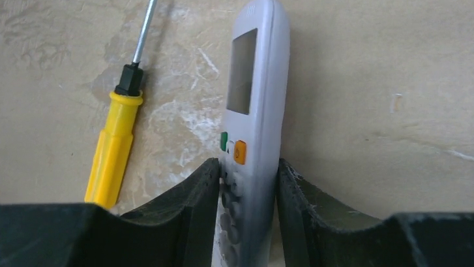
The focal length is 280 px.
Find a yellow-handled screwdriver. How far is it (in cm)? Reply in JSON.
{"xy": [126, 96], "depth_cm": 16.7}
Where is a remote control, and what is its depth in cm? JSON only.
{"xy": [261, 44], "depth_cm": 11.3}
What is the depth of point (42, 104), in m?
0.214
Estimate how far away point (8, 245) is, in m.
0.030
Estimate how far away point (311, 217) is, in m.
0.073
